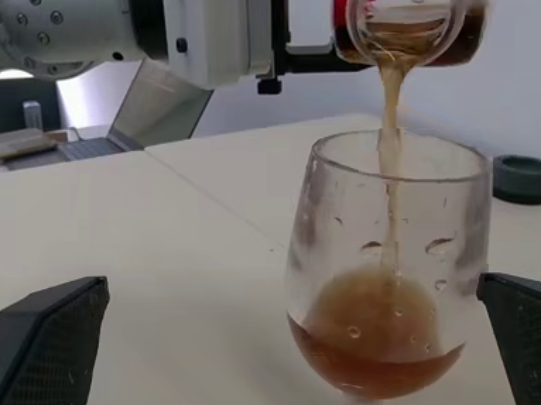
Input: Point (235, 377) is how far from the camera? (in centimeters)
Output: approximately 33.4 cm
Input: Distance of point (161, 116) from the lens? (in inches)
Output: approximately 45.0 in
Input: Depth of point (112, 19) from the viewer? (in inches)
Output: approximately 9.7 in
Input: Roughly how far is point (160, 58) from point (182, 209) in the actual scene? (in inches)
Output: approximately 12.6 in
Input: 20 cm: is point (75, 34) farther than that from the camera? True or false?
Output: true
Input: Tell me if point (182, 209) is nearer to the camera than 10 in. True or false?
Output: false
